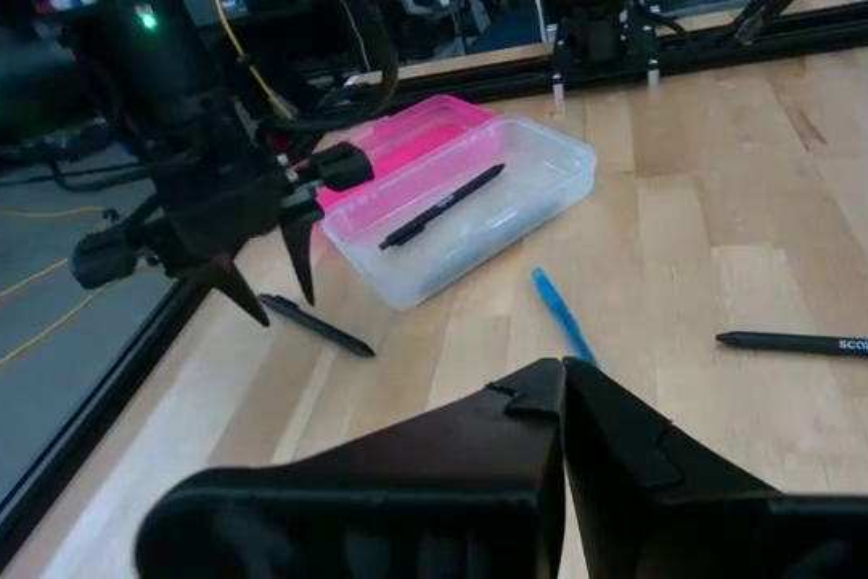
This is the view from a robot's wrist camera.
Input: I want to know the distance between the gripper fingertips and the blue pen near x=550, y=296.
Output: 0.258 metres
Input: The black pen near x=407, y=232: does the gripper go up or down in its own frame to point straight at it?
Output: down
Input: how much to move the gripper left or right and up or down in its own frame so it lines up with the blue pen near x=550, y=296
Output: 0.026 metres to the right; 0.071 metres down
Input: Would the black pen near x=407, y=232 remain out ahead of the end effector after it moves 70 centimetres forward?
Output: no
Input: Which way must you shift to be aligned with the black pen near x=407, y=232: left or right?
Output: left
